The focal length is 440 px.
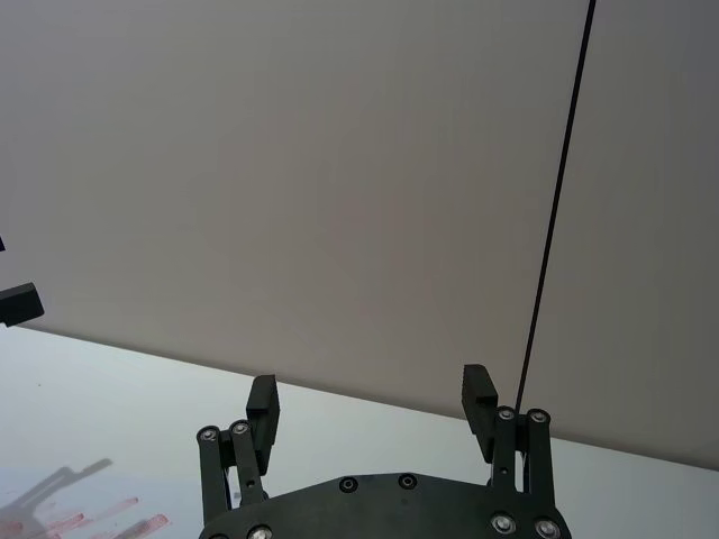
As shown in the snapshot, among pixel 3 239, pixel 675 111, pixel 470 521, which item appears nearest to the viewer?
pixel 470 521

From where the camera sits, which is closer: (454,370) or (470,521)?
(470,521)

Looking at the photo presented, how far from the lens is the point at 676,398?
0.423 metres

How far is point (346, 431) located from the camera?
1.440 feet

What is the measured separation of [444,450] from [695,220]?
0.304 meters

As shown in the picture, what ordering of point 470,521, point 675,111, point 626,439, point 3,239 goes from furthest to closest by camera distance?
point 3,239, point 626,439, point 675,111, point 470,521

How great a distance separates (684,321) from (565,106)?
226mm

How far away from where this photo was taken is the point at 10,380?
47.6 centimetres

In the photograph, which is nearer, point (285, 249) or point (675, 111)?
point (675, 111)

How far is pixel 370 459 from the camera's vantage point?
1.343 ft

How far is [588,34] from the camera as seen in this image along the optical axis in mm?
356

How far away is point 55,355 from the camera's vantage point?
1.704 feet

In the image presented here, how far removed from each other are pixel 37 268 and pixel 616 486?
711mm

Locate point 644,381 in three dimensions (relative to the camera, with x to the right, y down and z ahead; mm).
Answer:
(275, 109, 426)

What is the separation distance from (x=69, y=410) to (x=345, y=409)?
280mm

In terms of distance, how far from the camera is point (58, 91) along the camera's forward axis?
0.494 m

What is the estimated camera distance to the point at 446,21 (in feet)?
1.251

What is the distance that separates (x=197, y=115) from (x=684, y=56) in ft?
1.464

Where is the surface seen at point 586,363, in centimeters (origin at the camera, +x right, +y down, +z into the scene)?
(22.3, 9.3, 43.5)

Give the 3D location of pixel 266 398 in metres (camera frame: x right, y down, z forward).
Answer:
(-0.035, 0.047, 0.161)

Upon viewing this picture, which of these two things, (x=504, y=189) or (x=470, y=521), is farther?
(x=504, y=189)

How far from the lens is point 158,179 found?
1.632ft

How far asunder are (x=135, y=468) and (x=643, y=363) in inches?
18.90
